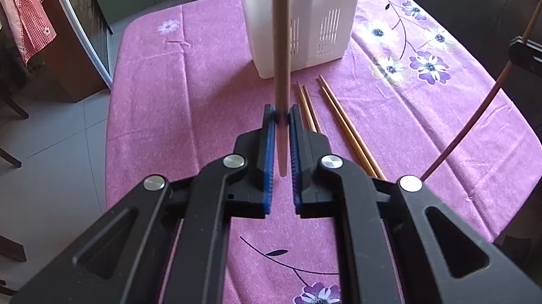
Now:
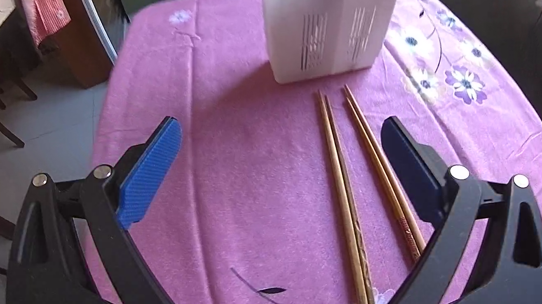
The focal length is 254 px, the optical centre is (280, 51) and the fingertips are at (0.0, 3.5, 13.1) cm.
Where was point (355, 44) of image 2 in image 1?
[325, 40]
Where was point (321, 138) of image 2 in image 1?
[303, 121]
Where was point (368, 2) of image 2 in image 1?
[334, 4]
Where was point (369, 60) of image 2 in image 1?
[338, 53]
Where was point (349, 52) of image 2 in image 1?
[321, 47]
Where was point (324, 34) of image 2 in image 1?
[298, 34]
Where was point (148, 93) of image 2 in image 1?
[149, 98]
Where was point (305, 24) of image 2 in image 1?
[282, 28]
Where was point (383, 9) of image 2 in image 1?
[348, 9]
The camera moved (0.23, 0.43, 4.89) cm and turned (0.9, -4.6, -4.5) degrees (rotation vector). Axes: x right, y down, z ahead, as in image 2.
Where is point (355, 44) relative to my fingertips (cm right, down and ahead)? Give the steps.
Same point in image 1: (325, 40)
Lens distortion: small
Corrected for the turn = (325, 40) rotated by (-0.9, 4.6, 4.5) degrees = (347, 48)
Parallax in x = 347 - 355 = -8 px, too small to triangulate
Estimated depth ~ 27.4 cm
Right of the camera ~ 8.4 cm
Down from the camera ~ -0.7 cm
From the fingertips = (right, down, depth) - fingertips = (8.4, -0.7, 27.4) - (0.0, 3.5, 13.1) = (8.4, -4.2, 14.3) cm
Between the fingers? no
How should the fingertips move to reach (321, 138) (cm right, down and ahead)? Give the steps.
Same point in image 1: (303, 121)
Lens distortion: too large to triangulate
Estimated depth ~ 24.2 cm
Right of the camera ~ 4.1 cm
Down from the camera ~ 8.8 cm
From the fingertips = (right, down, depth) - fingertips = (4.1, 8.8, 24.2) - (0.0, 3.5, 13.1) = (4.1, 5.3, 11.1) cm
Between the fingers? no
